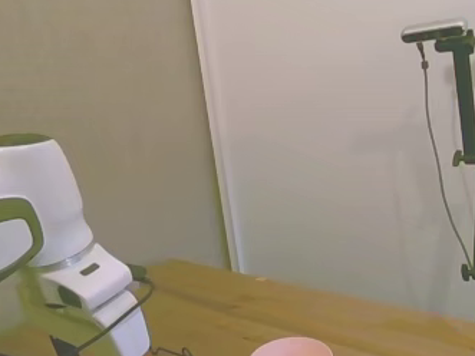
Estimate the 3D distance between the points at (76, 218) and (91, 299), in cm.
8.9
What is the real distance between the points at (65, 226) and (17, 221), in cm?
6.3
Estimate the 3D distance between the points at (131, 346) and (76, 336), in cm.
8.7
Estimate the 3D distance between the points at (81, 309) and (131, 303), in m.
0.052
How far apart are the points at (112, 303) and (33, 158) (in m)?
0.170
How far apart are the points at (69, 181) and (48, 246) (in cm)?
7.0
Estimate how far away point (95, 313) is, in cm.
58.4
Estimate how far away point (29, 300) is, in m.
0.693
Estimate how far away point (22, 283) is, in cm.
68.5
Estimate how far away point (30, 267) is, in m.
0.595
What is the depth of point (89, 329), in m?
0.623
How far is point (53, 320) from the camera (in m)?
0.672
